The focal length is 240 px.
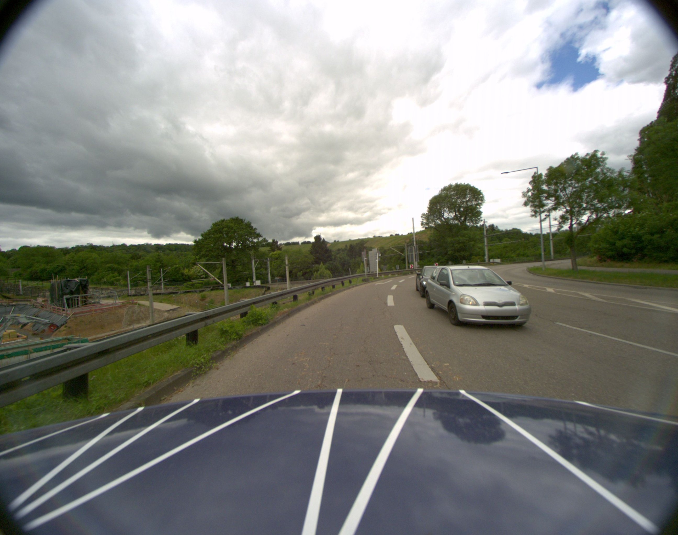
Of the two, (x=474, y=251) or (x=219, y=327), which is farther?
(x=474, y=251)

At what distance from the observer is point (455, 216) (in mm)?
69619

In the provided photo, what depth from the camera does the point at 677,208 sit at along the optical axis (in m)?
19.7

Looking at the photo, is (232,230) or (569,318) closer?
(569,318)

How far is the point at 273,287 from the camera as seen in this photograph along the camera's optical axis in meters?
50.8

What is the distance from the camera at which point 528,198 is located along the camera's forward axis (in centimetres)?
2096

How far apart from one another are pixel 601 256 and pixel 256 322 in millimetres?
37519

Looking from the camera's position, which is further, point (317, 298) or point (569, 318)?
point (317, 298)

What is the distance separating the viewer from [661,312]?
7.39 m

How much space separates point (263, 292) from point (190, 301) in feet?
50.2

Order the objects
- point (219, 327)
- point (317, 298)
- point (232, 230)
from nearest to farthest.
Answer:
1. point (219, 327)
2. point (317, 298)
3. point (232, 230)

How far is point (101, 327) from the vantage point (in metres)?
34.0

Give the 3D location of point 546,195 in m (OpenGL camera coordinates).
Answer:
(15.99, 5.77, -18.49)

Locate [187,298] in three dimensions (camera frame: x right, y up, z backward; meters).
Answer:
(-32.07, -5.98, -50.12)

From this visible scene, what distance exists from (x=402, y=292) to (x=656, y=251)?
967 inches

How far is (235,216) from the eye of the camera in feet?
219

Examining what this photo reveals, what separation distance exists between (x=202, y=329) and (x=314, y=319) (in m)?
3.75

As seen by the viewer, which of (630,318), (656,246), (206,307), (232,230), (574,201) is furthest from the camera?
(232,230)

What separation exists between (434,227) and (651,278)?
61.0m

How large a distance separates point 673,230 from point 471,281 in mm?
26355

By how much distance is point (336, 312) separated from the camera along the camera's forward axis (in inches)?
351

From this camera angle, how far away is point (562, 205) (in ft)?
59.6

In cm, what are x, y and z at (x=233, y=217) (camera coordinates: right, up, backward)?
(-2948, 1472, -6602)
